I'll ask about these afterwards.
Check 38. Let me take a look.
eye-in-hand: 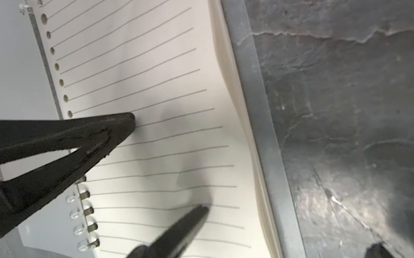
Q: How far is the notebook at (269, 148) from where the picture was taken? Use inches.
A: 5.1 inches
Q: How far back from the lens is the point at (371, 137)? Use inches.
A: 3.9 inches
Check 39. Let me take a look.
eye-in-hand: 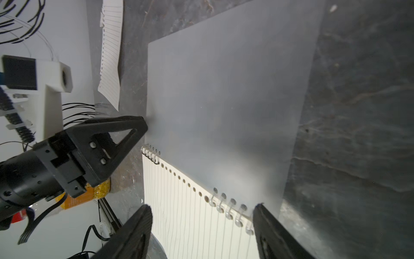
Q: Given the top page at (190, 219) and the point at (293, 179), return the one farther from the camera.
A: the top page at (190, 219)
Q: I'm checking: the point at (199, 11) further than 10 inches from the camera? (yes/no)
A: no
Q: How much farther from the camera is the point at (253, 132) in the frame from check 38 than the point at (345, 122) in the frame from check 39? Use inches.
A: 2.1 inches
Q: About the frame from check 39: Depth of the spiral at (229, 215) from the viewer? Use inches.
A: 5.2 inches
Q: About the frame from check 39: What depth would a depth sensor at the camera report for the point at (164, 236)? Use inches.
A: 9.0 inches
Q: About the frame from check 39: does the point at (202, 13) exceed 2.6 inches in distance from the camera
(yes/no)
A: yes
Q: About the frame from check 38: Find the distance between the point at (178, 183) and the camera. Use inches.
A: 6.7 inches
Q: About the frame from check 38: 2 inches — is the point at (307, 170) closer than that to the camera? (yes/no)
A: no
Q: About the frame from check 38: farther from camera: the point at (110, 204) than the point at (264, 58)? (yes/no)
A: yes
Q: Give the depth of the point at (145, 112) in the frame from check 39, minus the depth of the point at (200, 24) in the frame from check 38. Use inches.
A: 4.3 inches
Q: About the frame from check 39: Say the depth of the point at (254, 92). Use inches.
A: 4.4 inches
